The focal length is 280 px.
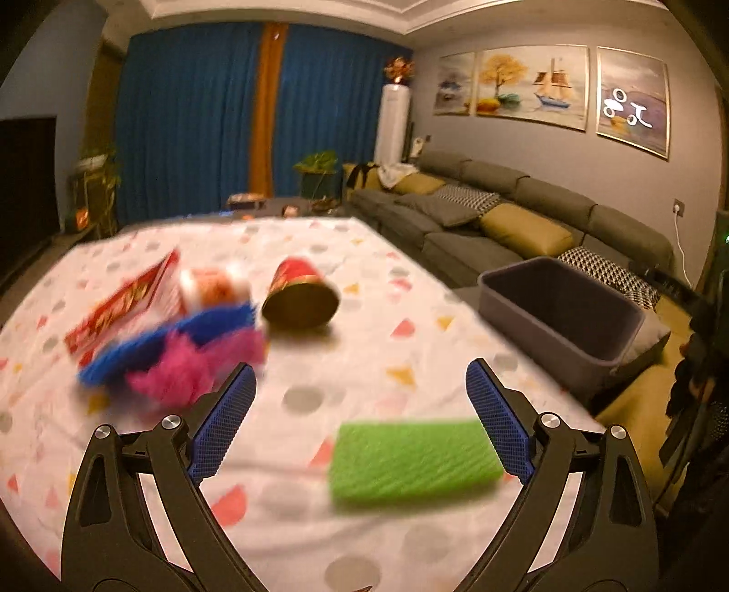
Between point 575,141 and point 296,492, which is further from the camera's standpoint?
point 575,141

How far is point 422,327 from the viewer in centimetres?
32.4

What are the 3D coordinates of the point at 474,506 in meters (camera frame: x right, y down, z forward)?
(0.078, 0.149, 0.136)

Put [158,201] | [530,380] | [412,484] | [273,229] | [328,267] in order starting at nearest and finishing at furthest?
[412,484] → [530,380] → [328,267] → [273,229] → [158,201]

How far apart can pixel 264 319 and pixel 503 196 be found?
2182 millimetres

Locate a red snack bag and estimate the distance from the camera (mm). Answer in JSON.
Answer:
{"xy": [123, 305], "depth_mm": 195}

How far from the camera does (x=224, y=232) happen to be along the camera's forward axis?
0.526 m

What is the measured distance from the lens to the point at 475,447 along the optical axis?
0.507 ft

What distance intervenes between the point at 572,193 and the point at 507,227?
23.27 inches

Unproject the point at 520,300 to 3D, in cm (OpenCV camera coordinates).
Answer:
(27.8, 1.7, 43.1)

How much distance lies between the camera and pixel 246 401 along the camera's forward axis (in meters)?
0.097

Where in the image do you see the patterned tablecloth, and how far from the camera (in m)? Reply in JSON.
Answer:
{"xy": [374, 292], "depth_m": 0.384}

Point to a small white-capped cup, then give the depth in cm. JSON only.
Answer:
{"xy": [212, 287], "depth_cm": 24.5}

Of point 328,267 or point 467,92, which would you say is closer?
point 328,267

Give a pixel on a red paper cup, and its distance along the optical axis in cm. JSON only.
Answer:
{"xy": [301, 296], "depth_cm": 27.1}

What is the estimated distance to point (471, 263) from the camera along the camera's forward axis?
1.350 m

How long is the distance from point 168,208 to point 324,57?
254.9 cm

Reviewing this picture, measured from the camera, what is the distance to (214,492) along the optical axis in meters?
0.126

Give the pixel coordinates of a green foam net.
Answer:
[410,456]

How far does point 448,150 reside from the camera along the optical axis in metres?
2.634

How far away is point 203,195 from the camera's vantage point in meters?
2.665

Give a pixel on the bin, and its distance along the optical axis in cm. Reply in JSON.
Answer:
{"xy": [561, 310], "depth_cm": 41.4}

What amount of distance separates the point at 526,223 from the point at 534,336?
5.241 ft
